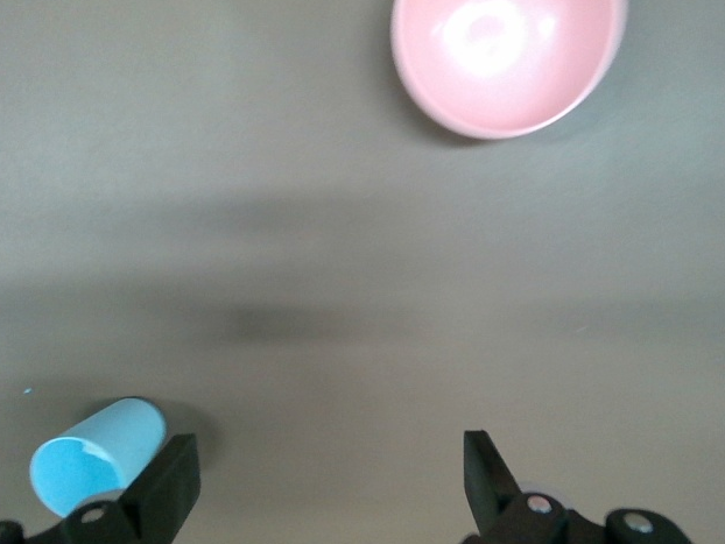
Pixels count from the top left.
The surface at (699, 480) closer than 160 mm to the lens? (yes/no) no
Distance of the pink bowl seen at (508, 56) from the lens? Measure in mm. 313 mm
Is it the surface at (689, 80) or the surface at (75, 287) that's farther from the camera? the surface at (75, 287)
Depth estimate for the surface at (590, 487), please. Measure in mm. 394 mm
the surface at (396, 360) further than 600 mm from cam
(yes/no) no
How far does the camera sit from the surface at (284, 352)? Measure in mm. 392 mm
Estimate the camera's range to the surface at (230, 244). Measure in mm. 374 mm
